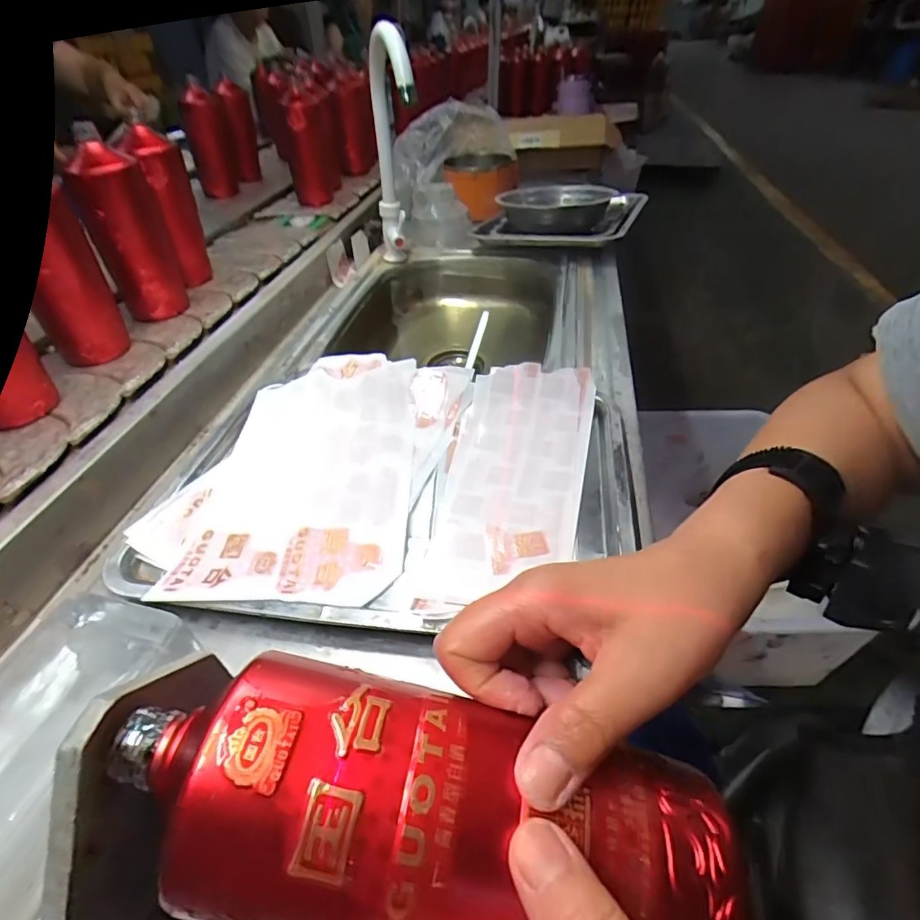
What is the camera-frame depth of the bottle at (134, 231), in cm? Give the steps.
Edges: (83, 142), (172, 318)
True span across the line of sight ≈ 24.8 cm
Apparent span = sqrt((172 - 83)^2 + (318 - 142)^2) = 197 px
Focal length ≈ 520 px
Depth = focal length * true span / apparent span = 520 * 24.8 / 197 = 65.5 cm
